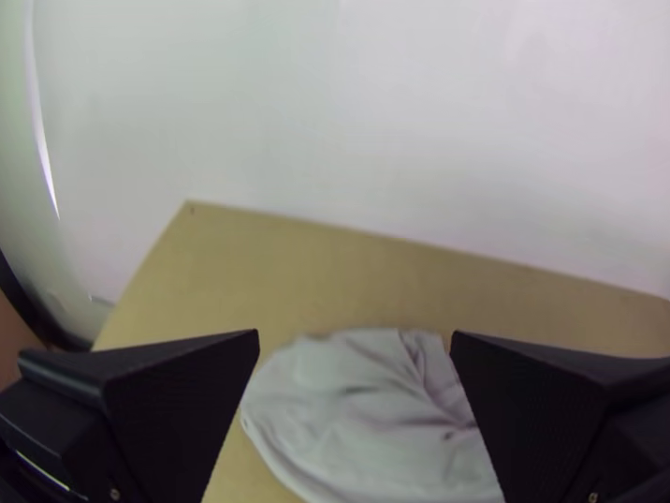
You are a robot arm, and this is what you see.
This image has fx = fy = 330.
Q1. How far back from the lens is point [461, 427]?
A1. ~28.6 centimeters

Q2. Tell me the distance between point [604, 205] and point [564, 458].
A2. ~61.3 centimeters

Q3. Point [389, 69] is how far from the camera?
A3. ~35.8 centimeters

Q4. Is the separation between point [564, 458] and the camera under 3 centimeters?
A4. no

